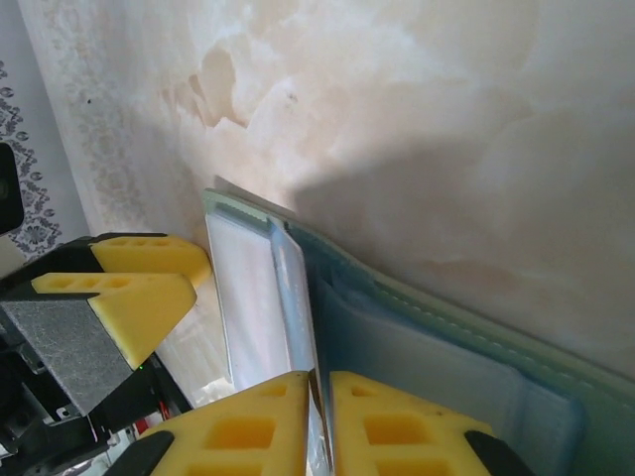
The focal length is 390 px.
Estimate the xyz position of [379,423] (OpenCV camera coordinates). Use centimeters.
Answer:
(1.1, 3.3, 7.1)

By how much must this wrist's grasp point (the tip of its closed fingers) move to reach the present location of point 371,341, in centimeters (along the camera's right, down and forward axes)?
(1.4, -0.9, 1.0)

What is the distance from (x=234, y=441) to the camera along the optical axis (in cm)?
7.1

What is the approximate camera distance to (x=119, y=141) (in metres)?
0.286

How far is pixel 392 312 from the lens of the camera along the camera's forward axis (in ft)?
0.316

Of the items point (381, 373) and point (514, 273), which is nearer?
point (514, 273)

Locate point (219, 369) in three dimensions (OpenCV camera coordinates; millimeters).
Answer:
(-64, 83, 254)

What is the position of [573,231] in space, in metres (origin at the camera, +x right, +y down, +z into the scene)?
(0.042, -0.002, 0.063)

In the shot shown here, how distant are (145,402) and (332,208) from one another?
41.6 centimetres

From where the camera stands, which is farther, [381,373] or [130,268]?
[130,268]

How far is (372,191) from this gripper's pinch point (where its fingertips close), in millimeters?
50

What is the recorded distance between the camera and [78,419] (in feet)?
1.258

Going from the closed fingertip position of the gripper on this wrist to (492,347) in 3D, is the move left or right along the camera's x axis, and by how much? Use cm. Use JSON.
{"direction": "right", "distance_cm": 3.5}

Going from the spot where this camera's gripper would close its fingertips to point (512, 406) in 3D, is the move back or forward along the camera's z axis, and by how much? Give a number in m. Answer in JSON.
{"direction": "back", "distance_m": 0.017}

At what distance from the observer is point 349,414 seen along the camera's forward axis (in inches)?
2.73

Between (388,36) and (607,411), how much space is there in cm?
8.0

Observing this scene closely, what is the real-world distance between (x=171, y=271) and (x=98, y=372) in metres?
0.061

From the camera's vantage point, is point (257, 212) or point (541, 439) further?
point (257, 212)

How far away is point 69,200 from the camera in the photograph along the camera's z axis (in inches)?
24.00

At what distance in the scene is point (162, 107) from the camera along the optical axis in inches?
7.63

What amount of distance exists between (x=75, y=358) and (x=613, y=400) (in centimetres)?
17.6

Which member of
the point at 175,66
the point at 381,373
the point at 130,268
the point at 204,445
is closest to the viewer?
the point at 204,445

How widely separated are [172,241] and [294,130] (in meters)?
0.126

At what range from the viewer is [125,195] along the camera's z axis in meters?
0.325

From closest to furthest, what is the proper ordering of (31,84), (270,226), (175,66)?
(270,226) → (175,66) → (31,84)

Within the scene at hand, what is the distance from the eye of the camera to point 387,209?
3.72 inches

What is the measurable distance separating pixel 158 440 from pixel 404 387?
6.1 centimetres
